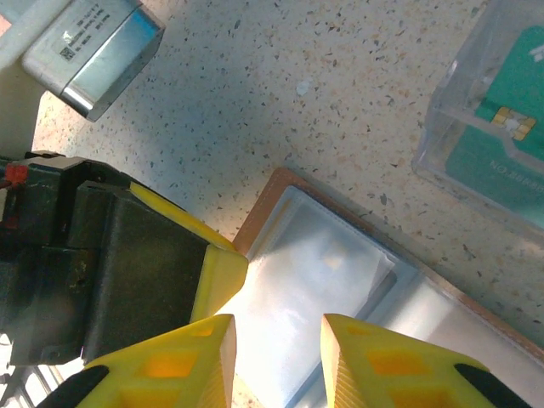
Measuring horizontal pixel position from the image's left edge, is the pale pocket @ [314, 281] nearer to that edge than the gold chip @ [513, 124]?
yes
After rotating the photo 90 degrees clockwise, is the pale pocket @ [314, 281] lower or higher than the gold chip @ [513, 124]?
higher
